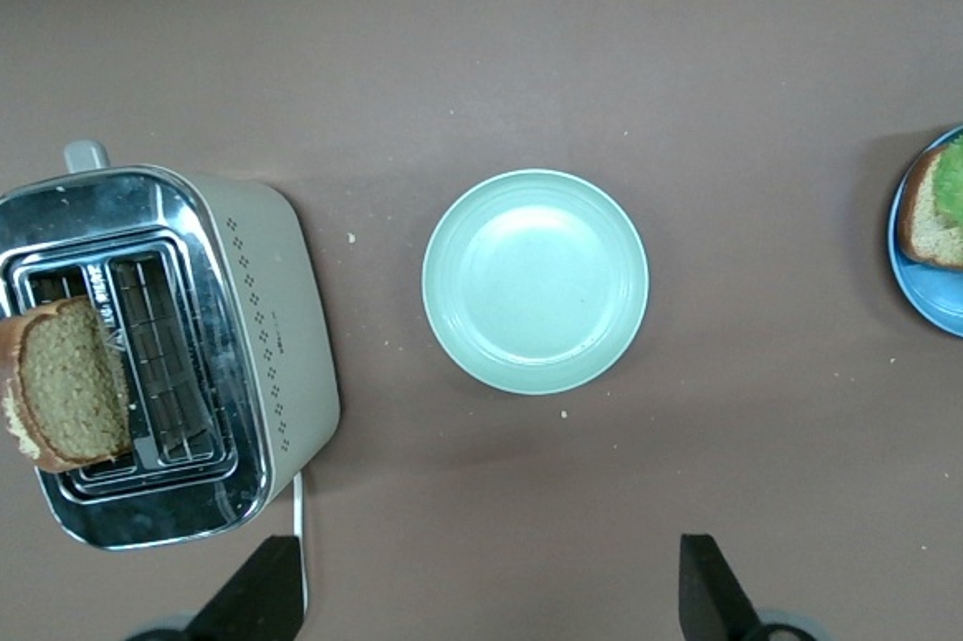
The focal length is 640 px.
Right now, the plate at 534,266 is 43 cm from the gripper tips.
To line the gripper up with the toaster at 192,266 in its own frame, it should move 21 cm left and 7 cm up.
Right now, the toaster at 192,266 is 33 cm from the gripper tips.
